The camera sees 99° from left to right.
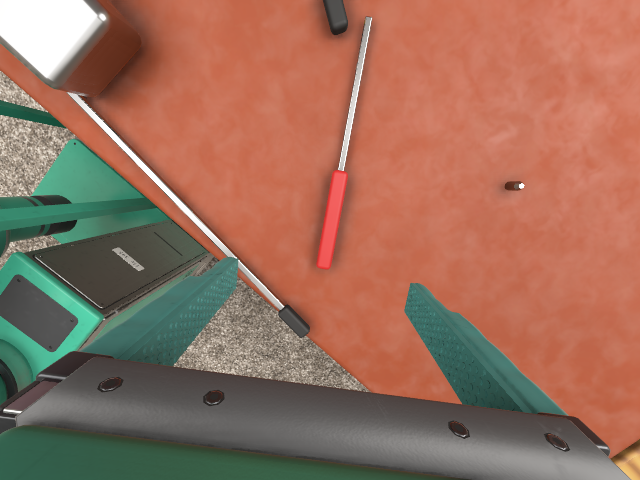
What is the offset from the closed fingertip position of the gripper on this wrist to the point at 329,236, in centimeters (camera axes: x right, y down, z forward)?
(1.5, -4.0, 27.8)

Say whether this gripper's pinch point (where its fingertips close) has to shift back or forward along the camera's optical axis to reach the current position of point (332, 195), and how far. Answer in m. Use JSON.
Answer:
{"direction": "forward", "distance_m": 0.264}

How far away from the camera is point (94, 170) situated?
1.04 meters

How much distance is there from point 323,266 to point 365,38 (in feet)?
1.25

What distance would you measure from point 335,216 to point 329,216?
1.1cm

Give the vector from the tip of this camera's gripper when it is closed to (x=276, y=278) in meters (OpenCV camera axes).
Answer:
(-0.087, 0.041, 0.323)

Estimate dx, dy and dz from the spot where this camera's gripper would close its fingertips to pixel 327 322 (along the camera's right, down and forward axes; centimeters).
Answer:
(1.3, 13.1, 33.7)

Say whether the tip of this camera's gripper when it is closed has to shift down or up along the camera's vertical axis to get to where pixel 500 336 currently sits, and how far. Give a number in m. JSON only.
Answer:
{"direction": "down", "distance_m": 0.156}

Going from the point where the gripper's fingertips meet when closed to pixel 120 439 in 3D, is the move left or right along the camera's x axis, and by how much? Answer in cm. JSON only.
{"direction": "left", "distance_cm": 4.0}

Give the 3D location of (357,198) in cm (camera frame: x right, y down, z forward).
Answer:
(6.8, -7.5, 49.3)

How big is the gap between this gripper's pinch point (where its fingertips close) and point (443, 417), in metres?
0.14

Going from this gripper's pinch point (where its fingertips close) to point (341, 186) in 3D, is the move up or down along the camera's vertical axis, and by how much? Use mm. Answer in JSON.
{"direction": "up", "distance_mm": 126}

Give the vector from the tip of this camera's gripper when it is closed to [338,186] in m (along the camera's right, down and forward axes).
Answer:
(0.030, -0.126, 0.261)

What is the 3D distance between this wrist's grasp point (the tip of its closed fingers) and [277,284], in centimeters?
34.1

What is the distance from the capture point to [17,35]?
360 mm

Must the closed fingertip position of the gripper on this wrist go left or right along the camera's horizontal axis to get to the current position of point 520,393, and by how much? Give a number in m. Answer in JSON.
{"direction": "right", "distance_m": 0.069}

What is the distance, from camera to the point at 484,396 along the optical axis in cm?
10.7

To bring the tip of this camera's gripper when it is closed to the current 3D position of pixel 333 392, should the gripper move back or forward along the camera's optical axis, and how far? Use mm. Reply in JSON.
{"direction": "back", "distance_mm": 135}

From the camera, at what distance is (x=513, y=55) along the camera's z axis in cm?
43.9
